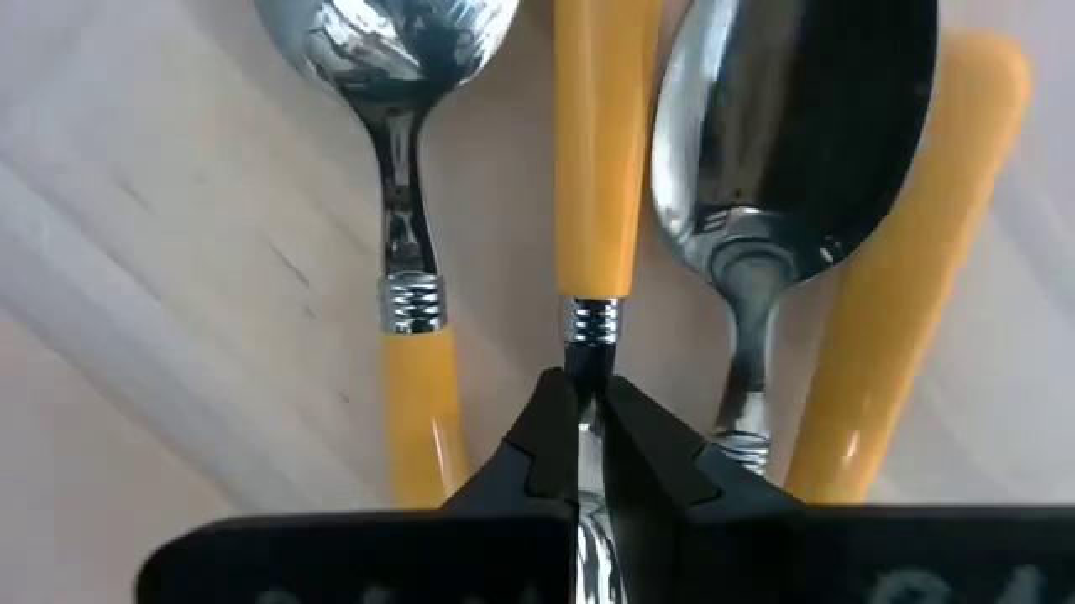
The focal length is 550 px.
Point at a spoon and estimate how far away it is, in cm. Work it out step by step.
Pixel: (797, 86)
Edges: (653, 195), (862, 240)
Size in pixels = sqrt((862 - 653)^2 + (240 - 195)^2) = 214 px
Actual size: about 3.4 cm
Depth = focal length * actual size / size in pixels = 550 * 3.4 / 214 = 8.7 cm
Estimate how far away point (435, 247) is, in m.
0.102
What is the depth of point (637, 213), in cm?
9.5
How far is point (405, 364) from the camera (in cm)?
10.1
